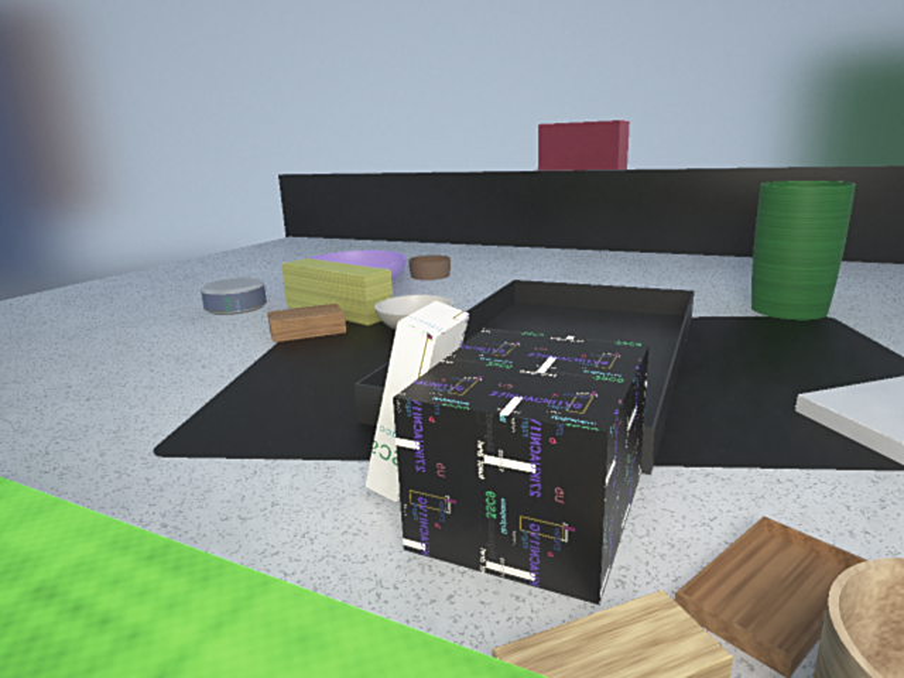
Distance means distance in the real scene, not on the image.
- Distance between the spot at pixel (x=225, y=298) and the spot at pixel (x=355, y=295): 8 inches
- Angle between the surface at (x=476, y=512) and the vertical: 0 deg
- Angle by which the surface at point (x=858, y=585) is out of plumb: 0 deg
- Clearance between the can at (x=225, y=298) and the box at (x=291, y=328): 4 inches
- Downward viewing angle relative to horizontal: 18 deg
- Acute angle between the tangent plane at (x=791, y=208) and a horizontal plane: 90 deg
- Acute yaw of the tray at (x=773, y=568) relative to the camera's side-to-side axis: 40 deg
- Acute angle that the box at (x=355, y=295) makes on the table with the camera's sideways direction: 39 deg
